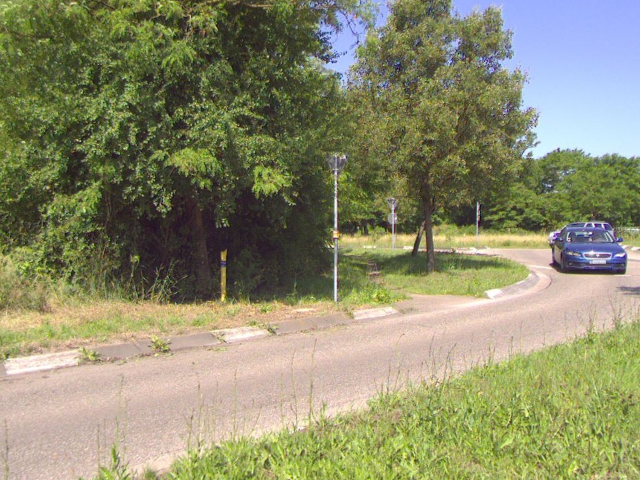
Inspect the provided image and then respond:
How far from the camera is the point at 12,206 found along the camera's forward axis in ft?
37.2

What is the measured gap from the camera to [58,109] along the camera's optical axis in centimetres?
959

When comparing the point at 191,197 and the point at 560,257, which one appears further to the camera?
the point at 560,257

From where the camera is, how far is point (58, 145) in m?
9.93

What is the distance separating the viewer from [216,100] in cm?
1099

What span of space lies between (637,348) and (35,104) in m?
9.34

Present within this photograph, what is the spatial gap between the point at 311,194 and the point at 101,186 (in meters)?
5.14

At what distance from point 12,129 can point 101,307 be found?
7.18 m

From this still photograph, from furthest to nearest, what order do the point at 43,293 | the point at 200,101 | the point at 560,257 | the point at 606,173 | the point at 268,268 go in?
1. the point at 606,173
2. the point at 560,257
3. the point at 268,268
4. the point at 43,293
5. the point at 200,101

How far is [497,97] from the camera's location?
1691cm

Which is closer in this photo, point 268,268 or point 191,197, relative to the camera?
point 191,197

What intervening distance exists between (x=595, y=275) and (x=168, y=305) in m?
13.0

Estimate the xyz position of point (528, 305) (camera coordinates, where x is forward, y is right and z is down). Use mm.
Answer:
(11924, 3844, 1168)

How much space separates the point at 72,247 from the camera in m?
10.8

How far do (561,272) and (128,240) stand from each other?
44.4 ft

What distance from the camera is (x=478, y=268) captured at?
1919cm

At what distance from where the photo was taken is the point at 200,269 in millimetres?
13276

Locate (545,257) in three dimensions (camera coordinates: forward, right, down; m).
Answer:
(25.06, 8.75, 0.64)

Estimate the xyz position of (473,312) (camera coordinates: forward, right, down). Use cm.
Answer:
(1098, 264, 121)

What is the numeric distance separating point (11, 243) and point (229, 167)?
4.62m

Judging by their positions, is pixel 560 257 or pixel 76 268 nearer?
pixel 76 268

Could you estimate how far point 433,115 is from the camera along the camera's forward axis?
1692cm

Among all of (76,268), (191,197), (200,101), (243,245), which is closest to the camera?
(200,101)
